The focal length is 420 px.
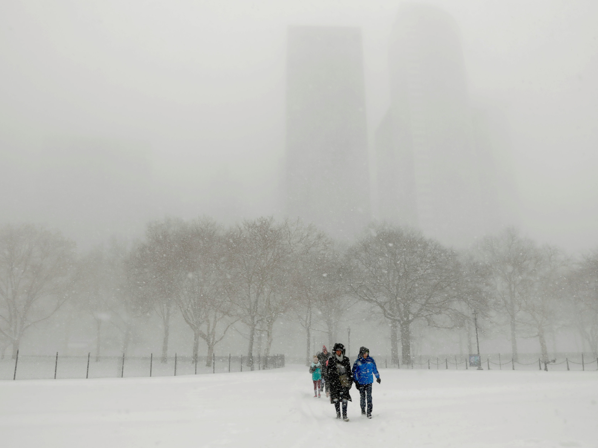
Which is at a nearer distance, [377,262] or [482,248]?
[377,262]

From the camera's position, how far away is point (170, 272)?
40.1 m

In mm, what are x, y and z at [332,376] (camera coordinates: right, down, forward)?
(887, 4048, 11230)

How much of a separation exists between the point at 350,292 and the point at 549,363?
18.7 meters

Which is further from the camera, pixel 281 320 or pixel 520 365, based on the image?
pixel 281 320

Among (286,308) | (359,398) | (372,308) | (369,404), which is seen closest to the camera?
(369,404)

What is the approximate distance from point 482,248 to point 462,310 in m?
9.66

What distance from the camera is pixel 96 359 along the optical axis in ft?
154

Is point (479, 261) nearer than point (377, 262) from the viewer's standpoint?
No

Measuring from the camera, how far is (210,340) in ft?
132

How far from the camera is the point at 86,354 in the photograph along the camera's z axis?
2437 inches

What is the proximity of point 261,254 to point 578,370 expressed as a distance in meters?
26.6

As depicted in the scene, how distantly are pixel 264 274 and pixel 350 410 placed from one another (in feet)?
87.0

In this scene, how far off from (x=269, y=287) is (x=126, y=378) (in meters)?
19.0

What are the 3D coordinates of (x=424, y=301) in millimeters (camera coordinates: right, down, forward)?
(12026, 7455, 40250)

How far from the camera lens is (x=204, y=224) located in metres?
43.5

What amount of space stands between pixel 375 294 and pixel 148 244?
78.1 feet

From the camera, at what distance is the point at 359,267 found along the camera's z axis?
46.6 meters

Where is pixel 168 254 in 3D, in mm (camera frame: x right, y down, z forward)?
(-12458, 2933, 40663)

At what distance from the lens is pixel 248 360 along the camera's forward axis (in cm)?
3871

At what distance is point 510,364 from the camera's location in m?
46.6

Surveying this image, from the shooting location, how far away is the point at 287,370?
119 feet

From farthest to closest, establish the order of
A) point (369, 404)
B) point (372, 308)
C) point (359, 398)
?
1. point (372, 308)
2. point (359, 398)
3. point (369, 404)
